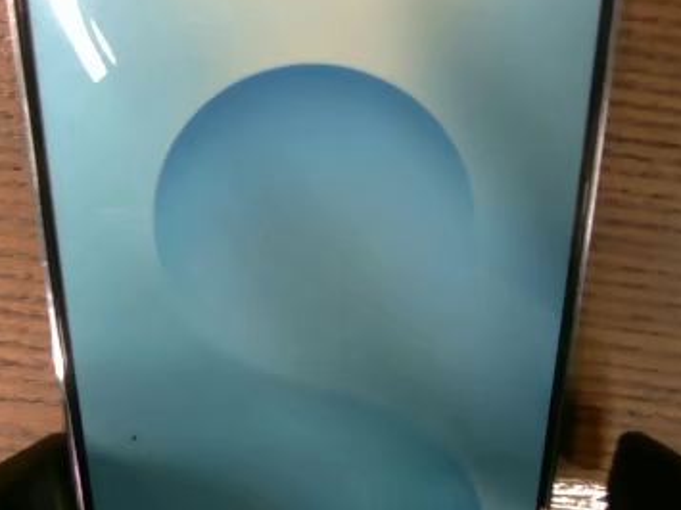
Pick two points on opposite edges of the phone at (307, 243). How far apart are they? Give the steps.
Real size ~ 7.5 cm
Opposite edges: (46, 243), (586, 243)
Apparent size = 586 - 46 = 540 px
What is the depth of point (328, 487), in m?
0.092
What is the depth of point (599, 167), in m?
0.086
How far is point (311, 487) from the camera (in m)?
0.091
